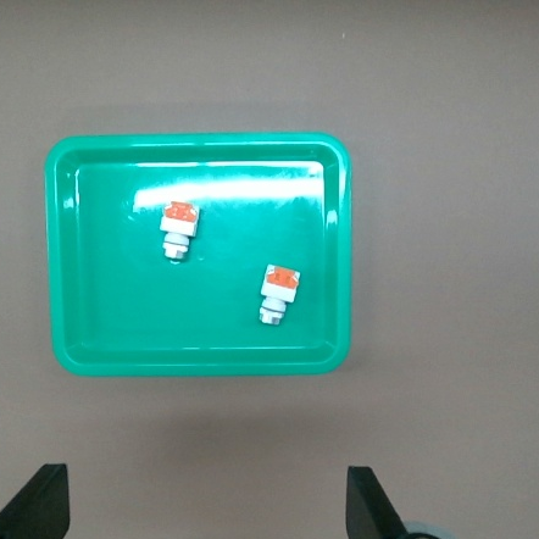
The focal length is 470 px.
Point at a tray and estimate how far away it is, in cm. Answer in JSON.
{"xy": [135, 311], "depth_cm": 55.0}
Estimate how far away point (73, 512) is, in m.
0.573
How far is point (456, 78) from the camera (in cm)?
52.2
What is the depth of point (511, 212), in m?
0.534
